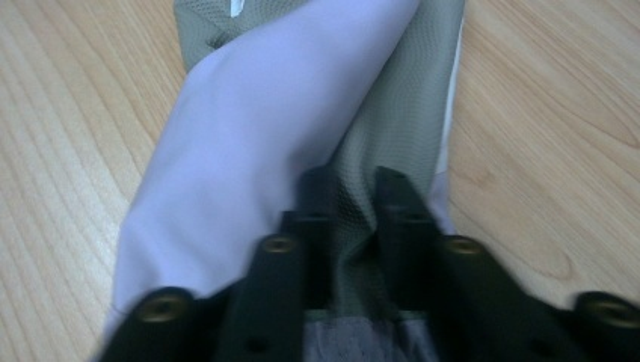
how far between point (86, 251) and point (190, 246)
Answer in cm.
They're about 6.3 cm apart.

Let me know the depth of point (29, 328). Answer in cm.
Roughly 10.5 cm.

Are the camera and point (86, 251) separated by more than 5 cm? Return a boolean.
true

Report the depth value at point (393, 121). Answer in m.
0.115 m, roughly.

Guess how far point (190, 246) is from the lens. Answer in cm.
It's roughly 7.8 cm from the lens.

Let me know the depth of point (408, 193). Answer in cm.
About 8.5 cm.

